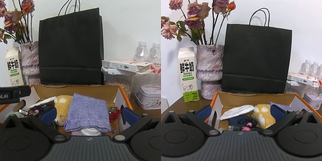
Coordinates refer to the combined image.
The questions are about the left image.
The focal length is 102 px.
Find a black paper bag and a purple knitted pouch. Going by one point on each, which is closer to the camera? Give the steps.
Black paper bag: at (70, 49), depth ≈ 32.8 cm
Purple knitted pouch: at (88, 113), depth ≈ 21.3 cm
Compare the depths: 21.3 < 32.8
Closer: purple knitted pouch
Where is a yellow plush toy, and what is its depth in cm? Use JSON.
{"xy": [62, 105], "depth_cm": 25.8}
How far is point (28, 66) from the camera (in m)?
0.377
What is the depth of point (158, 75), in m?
0.340
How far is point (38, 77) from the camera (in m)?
0.422
